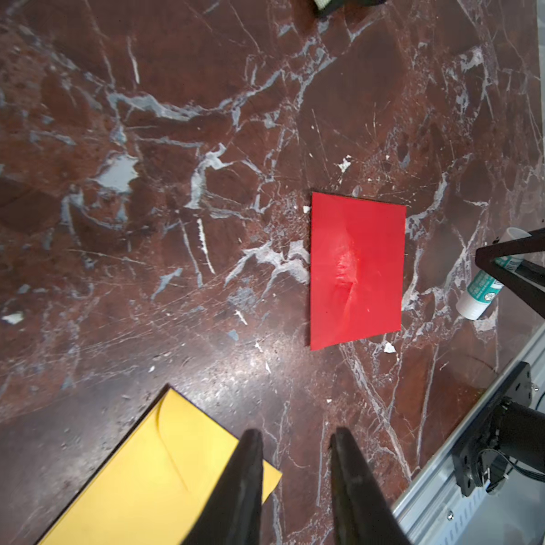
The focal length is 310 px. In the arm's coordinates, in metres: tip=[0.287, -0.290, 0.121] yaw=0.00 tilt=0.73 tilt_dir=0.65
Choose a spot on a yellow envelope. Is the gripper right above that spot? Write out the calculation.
Yellow envelope: pixel (165, 477)
Spot straight below the gripper: (191, 353)
Error right in the picture ≈ -0.017 m
Error up in the picture ≈ -0.064 m
Picture right, in the arm's axes = (cos(yaw), sin(yaw)) = (cos(0.00), sin(0.00)) = (1.000, 0.000)
Picture up, in the arm's axes = (-sin(yaw), cos(yaw)) = (0.000, 1.000)
Move = error right · picture right + error up · picture up = -0.017 · (1.000, 0.000) + (-0.064) · (0.000, 1.000) = (-0.017, -0.064) m
New position = tip + move = (0.287, -0.290) + (-0.017, -0.064) = (0.270, -0.354) m
Length of the move = √((-0.017)² + (-0.064)²) = 0.066 m
Lined up (within 0.02 m)? 0.066 ≥ 0.02, so no
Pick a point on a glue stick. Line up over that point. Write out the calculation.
Glue stick: pixel (481, 288)
Spot straight below the gripper: (191, 353)
Error right in the picture ≈ 0.250 m
Error up in the picture ≈ 0.027 m
Picture right, in the arm's axes = (cos(yaw), sin(yaw)) = (cos(0.00), sin(0.00)) = (1.000, 0.000)
Picture up, in the arm's axes = (-sin(yaw), cos(yaw)) = (0.000, 1.000)
Move = error right · picture right + error up · picture up = 0.250 · (1.000, 0.000) + 0.027 · (0.000, 1.000) = (0.250, 0.027) m
New position = tip + move = (0.287, -0.290) + (0.250, 0.027) = (0.537, -0.263) m
Length of the move = √(0.250² + 0.027²) = 0.251 m
Lined up to begin with (within 0.02 m)? 0.251 ≥ 0.02, so no
